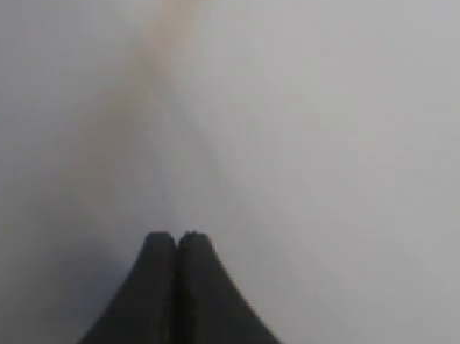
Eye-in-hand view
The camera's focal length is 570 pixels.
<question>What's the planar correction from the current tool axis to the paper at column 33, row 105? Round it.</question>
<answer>The sideways and vertical offset from the gripper's axis to the paper at column 33, row 105 is 0.03 metres left and 0.03 metres up.</answer>
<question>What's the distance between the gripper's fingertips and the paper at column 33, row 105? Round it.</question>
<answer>The paper is located 0.05 metres from the end effector's fingertips.</answer>
